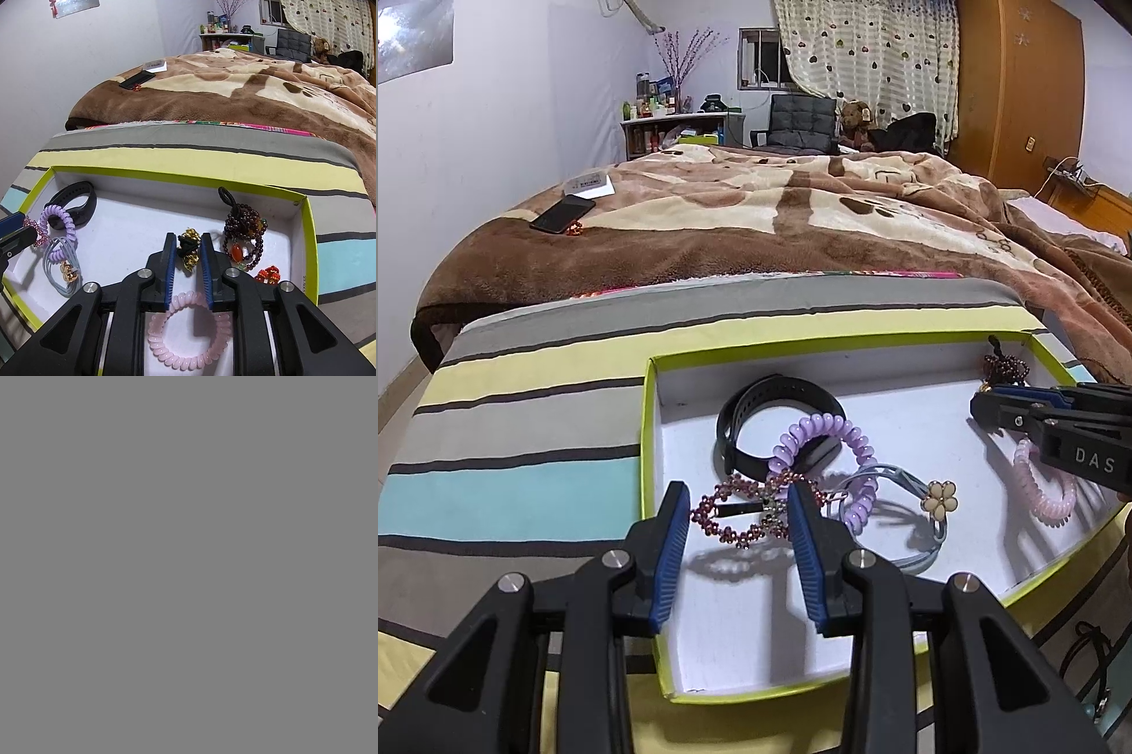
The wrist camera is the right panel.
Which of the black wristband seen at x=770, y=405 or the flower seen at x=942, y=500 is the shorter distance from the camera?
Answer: the flower
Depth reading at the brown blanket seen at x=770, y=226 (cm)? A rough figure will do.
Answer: 60 cm
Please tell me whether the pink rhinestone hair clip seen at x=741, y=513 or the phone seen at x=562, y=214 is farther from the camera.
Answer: the phone
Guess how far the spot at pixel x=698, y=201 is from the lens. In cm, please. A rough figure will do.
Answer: 67 cm
